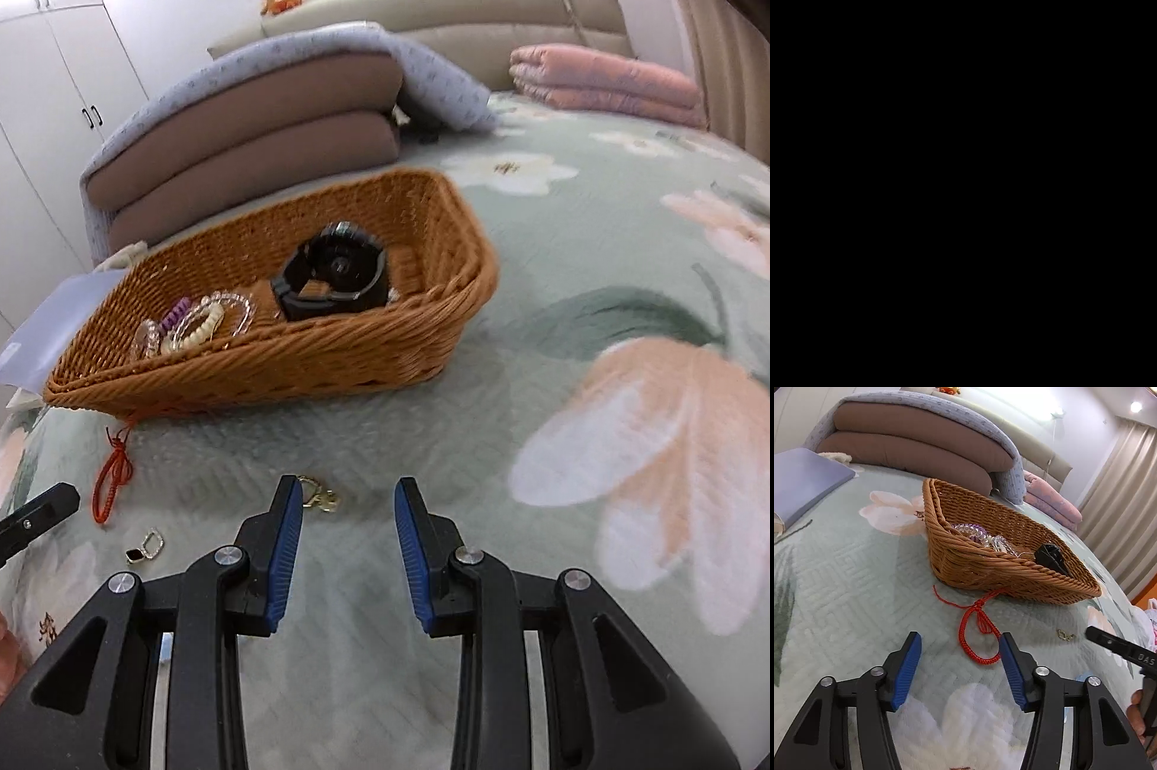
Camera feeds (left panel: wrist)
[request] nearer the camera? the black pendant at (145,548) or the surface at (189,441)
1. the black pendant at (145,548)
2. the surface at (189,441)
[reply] 1
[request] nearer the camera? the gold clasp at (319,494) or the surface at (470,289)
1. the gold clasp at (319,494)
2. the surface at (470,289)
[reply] 2
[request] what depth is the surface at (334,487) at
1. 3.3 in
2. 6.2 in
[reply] 2
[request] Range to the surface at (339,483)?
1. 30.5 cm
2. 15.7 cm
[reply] 2
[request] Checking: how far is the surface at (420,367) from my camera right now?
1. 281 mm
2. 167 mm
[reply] 2
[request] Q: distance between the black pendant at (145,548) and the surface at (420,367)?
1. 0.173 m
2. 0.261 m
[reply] 1
